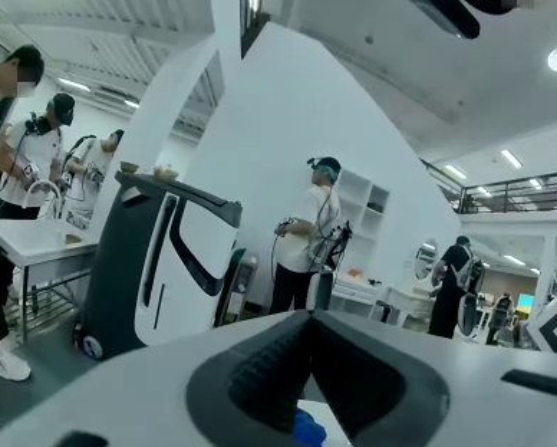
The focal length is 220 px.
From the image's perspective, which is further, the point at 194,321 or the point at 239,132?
the point at 239,132

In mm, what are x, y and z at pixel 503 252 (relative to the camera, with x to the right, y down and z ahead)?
(6121, 953, 4133)

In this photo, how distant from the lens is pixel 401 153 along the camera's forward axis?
2.52m

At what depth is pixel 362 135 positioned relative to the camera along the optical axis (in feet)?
7.97

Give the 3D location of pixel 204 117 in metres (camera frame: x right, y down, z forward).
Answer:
(-1.373, -1.889, 3.583)

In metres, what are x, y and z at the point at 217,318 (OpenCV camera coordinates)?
(-0.512, 0.785, 1.727)

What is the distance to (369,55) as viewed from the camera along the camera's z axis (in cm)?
427.8

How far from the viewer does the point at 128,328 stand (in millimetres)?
922

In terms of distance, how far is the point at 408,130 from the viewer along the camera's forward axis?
6.24 meters

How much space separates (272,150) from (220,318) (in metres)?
1.75

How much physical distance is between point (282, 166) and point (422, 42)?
15.481 ft

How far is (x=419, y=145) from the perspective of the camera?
21.231 feet

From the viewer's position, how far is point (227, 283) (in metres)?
1.81

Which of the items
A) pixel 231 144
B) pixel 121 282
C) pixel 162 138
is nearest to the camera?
pixel 121 282

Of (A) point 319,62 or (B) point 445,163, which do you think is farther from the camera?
(B) point 445,163

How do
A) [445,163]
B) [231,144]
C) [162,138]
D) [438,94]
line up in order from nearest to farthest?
1. [162,138]
2. [231,144]
3. [438,94]
4. [445,163]

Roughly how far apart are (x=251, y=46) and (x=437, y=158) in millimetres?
7418

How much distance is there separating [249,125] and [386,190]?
180.4 centimetres

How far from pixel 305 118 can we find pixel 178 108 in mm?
1434

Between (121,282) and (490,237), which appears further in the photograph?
(490,237)

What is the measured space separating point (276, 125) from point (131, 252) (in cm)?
198.3

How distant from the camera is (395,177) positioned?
8.190 ft

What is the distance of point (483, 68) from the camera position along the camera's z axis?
9.491ft
